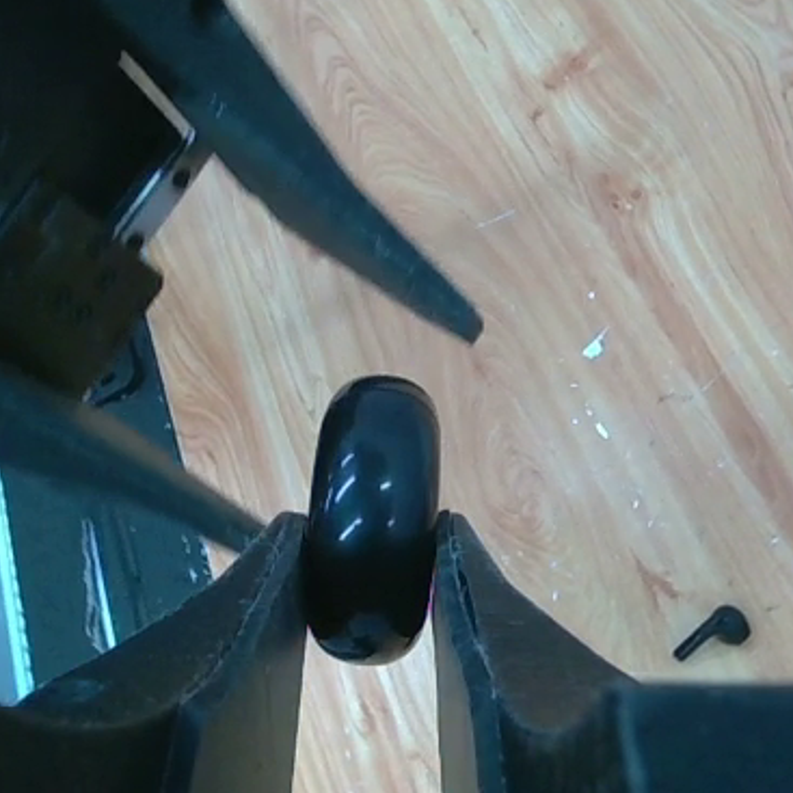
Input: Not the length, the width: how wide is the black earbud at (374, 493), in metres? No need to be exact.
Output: 0.02 metres.
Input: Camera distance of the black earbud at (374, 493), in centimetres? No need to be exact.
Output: 13 centimetres.
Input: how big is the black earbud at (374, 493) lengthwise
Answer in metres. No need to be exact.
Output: 0.05 metres.
